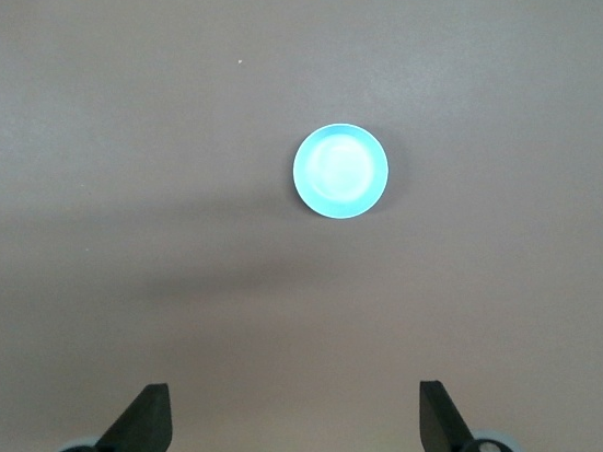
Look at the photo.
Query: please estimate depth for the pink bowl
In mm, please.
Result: Not found
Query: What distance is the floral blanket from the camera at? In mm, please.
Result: No floral blanket in this image
